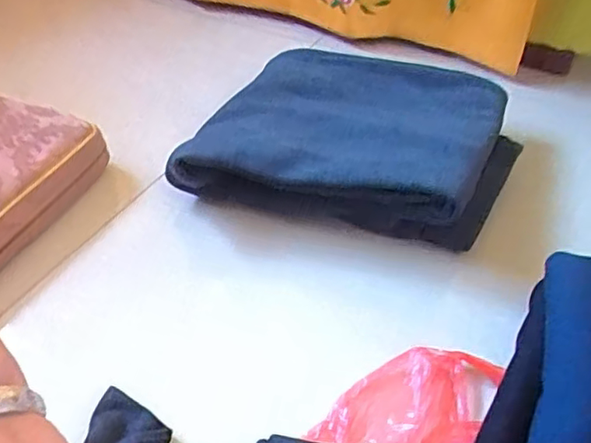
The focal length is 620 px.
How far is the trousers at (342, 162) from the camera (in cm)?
73.8
